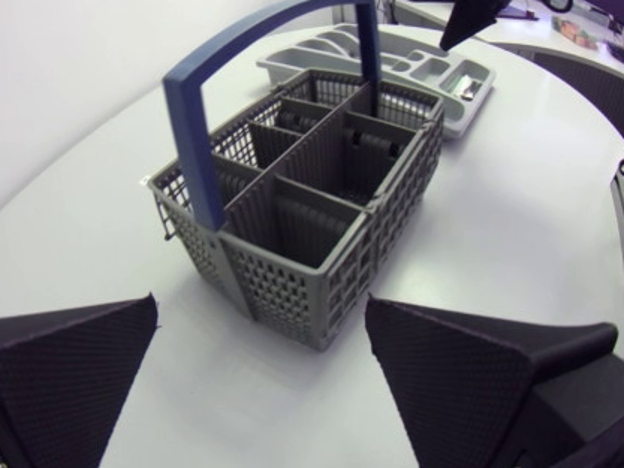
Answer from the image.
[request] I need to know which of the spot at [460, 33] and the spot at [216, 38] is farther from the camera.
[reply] The spot at [460, 33] is the farther one.
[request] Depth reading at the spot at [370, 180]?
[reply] 304 mm or so.
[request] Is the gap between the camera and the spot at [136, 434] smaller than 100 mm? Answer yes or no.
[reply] No
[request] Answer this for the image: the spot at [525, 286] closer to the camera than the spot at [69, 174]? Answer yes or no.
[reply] Yes
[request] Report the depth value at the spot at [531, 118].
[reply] Maybe 465 mm.
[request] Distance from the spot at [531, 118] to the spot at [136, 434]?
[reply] Straight line: 671 mm.
